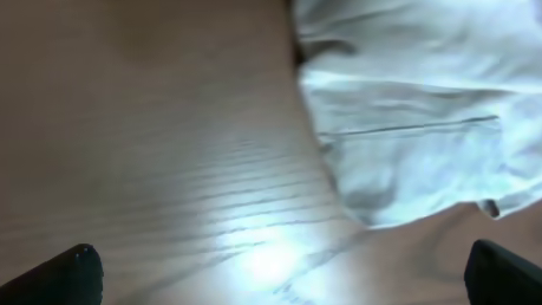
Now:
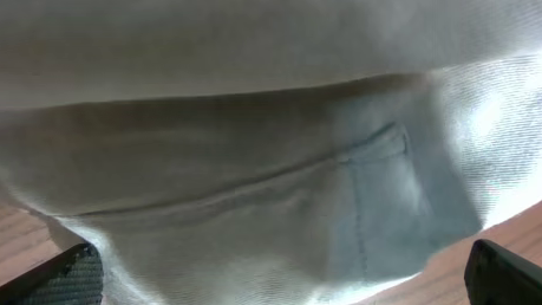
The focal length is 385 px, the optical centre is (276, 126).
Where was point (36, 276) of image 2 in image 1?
on the gripper
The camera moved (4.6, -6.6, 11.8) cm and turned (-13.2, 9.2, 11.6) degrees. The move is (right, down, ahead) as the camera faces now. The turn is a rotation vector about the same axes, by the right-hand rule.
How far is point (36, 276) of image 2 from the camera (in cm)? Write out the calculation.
Same point in image 1: it moves with the camera, so can't triangulate
Estimated depth ≈ 7.7 cm
